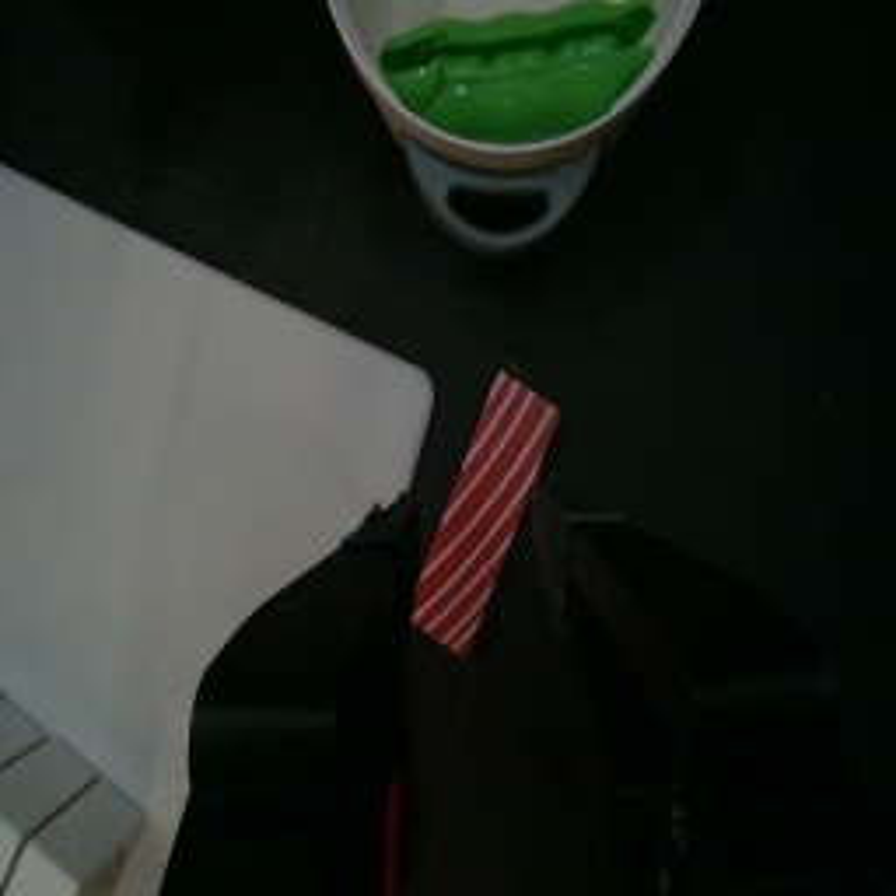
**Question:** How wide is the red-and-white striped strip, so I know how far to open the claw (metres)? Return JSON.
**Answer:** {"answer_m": 0.025}

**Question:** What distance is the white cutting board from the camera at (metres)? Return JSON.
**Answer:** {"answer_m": 0.217}

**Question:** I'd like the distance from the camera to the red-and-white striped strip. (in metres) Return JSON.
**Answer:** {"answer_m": 0.200}

